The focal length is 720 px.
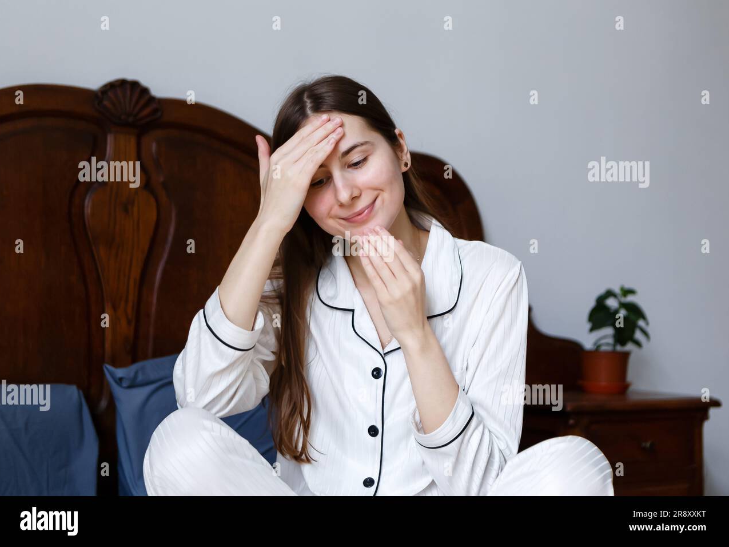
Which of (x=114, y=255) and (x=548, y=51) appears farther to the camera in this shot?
(x=548, y=51)

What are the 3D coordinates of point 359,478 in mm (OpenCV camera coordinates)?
(-8, 352, 1236)

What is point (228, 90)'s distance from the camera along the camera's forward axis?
2.01 metres

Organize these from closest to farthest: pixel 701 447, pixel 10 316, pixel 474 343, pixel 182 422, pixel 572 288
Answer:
pixel 182 422, pixel 474 343, pixel 10 316, pixel 701 447, pixel 572 288

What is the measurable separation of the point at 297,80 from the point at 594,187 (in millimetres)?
1115

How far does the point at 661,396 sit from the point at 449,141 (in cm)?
100

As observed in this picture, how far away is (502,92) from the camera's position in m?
2.37

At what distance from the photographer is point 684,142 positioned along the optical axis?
2688 mm

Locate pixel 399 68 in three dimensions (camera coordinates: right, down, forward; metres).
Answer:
(0.11, -0.63, 2.22)

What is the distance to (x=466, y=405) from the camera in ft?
3.68

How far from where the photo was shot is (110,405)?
1.70 metres

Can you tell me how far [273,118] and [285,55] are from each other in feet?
0.66

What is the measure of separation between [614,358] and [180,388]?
1.41 metres

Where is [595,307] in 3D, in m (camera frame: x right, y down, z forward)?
(0.71, 0.10, 2.22)

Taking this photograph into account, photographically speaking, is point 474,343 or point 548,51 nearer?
point 474,343

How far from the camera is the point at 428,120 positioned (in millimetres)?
2252

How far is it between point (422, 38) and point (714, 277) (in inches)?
56.6

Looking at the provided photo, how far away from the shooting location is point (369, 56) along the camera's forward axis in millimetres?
2188

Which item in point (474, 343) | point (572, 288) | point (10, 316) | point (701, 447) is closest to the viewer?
point (474, 343)

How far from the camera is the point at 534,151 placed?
95.4 inches

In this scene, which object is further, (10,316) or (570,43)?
(570,43)

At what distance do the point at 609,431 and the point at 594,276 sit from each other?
71cm

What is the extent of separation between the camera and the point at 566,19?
2.49m
